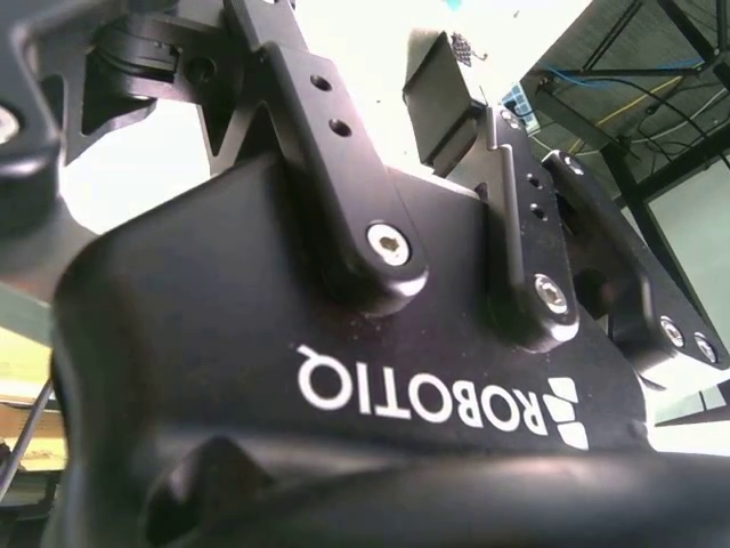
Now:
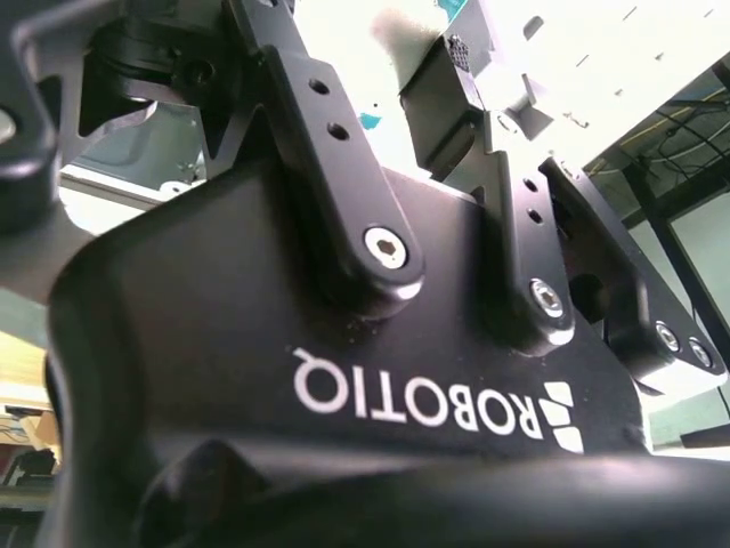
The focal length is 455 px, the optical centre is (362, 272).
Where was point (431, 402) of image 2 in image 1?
moved
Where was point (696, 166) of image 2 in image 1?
[677, 144]
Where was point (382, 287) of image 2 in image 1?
moved
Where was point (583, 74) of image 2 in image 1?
out of view
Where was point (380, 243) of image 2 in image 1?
moved
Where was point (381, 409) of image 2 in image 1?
moved
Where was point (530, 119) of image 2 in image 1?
hidden
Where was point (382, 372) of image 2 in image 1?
moved
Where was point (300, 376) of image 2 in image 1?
moved
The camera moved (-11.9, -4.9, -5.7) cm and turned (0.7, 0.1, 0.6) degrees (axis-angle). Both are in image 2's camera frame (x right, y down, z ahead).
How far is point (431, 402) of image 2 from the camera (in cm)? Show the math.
In image 1: it moved, so can't triangulate
Estimated depth ≈ 7.2 cm
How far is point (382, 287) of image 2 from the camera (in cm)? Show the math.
In image 1: it moved, so can't triangulate
Estimated depth ≈ 7.0 cm
